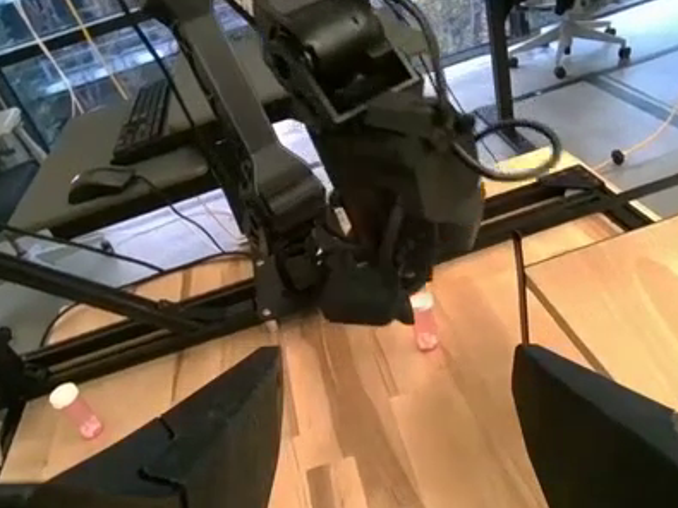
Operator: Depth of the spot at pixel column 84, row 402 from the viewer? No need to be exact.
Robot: roughly 0.57 meters
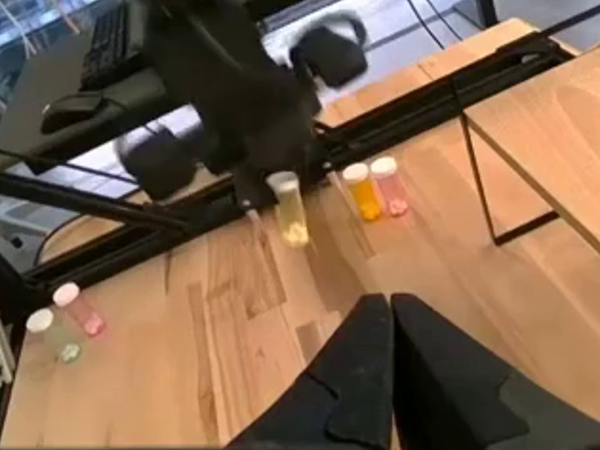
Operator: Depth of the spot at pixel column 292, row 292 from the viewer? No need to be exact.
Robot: roughly 0.62 meters
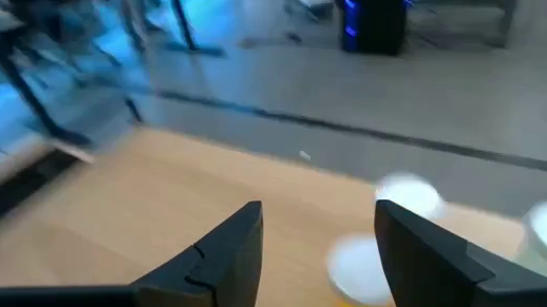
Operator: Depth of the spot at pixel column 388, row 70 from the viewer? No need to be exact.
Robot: roughly 2.34 meters
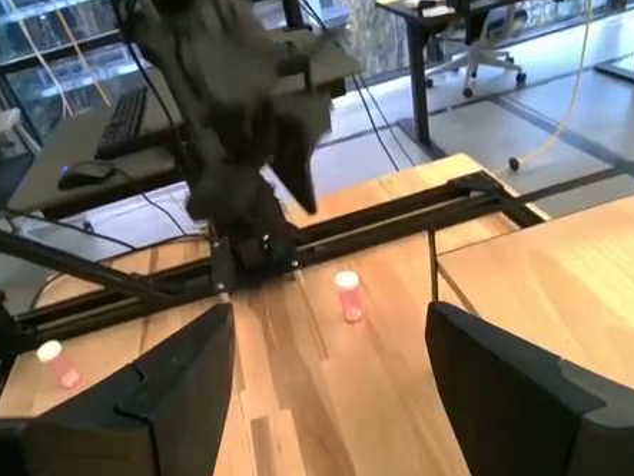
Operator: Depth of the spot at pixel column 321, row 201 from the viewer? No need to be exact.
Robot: roughly 0.79 meters
